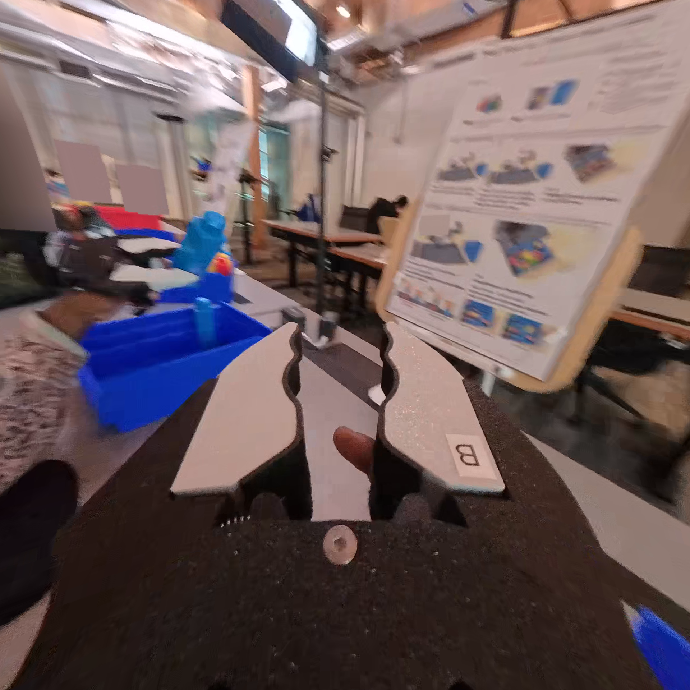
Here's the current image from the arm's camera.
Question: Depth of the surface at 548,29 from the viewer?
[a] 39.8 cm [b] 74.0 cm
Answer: [a]

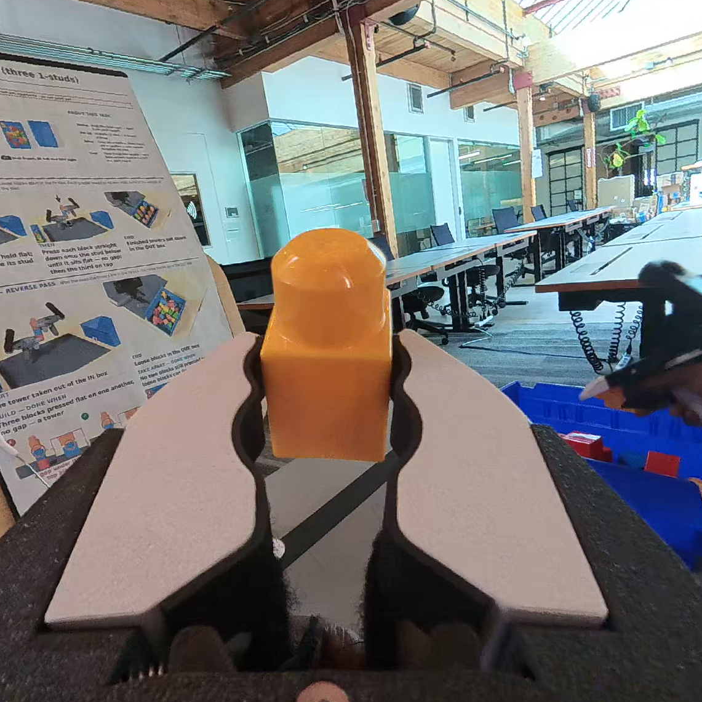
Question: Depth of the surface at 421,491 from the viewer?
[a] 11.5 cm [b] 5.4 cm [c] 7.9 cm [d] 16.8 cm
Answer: [c]

